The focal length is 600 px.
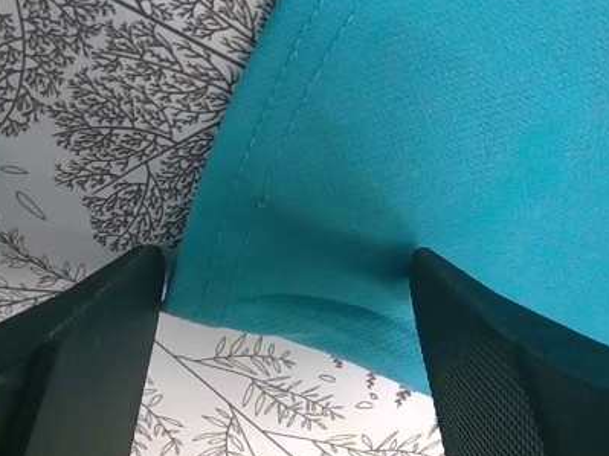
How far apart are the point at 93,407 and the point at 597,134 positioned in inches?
4.92

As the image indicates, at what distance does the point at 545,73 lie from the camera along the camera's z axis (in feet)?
0.439

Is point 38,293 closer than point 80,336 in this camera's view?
No

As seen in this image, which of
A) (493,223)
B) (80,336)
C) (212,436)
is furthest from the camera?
(212,436)

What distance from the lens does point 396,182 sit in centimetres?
14.4

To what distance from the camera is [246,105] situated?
0.129 metres

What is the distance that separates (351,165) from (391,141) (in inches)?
0.42

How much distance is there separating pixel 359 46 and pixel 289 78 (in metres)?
0.016

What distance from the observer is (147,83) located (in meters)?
0.127

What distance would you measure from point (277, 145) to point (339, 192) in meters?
0.020

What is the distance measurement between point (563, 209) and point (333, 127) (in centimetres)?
6.5

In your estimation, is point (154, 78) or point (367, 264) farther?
point (367, 264)

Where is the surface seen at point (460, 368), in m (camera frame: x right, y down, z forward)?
(0.027, 0.025, 0.108)

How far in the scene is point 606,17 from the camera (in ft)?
0.420

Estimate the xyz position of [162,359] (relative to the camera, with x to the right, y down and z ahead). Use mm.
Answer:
(-40, 36, 169)

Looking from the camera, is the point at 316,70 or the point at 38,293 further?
the point at 38,293

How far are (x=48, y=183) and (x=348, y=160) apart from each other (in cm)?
7.1

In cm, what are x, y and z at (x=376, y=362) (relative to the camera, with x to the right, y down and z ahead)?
(2.0, 3.7, 17.1)

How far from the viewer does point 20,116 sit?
0.128m

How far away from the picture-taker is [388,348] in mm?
169

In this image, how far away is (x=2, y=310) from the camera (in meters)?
0.155

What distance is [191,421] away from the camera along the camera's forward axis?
18.3 cm

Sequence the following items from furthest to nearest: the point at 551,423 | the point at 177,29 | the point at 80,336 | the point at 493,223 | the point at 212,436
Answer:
the point at 212,436 → the point at 493,223 → the point at 177,29 → the point at 80,336 → the point at 551,423
